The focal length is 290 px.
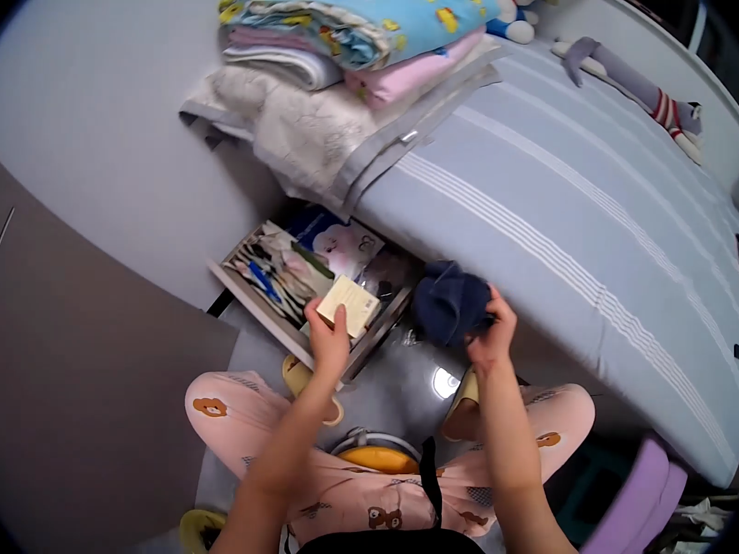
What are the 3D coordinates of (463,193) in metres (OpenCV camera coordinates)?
(0.168, -0.149, 0.475)

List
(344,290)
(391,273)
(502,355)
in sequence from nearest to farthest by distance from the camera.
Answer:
(502,355) → (344,290) → (391,273)

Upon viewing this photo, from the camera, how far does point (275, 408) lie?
46.6cm

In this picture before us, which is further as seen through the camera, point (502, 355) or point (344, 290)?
point (344, 290)

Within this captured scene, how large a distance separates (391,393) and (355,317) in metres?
0.467

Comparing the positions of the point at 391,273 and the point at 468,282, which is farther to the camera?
the point at 391,273

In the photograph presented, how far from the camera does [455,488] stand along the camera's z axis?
1.232 ft

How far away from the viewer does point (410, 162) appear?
0.508m

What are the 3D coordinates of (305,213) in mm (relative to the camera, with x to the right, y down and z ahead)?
(-182, -182, 787)

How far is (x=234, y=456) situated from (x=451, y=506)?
0.377 metres

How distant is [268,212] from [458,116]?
22.70 inches

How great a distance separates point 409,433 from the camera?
740mm

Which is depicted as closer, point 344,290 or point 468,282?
point 468,282

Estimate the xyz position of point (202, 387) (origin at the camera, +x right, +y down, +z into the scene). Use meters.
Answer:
(-0.277, 0.184, 0.388)

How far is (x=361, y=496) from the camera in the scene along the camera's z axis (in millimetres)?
381

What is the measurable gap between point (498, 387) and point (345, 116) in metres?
0.449

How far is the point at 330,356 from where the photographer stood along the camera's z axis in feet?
1.421

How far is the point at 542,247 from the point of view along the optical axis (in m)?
0.423

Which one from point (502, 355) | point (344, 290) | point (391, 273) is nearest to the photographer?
point (502, 355)

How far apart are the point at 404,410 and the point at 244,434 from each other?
540 mm

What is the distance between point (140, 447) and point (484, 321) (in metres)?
0.970

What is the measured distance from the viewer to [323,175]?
449mm

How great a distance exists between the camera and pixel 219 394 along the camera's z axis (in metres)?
0.393
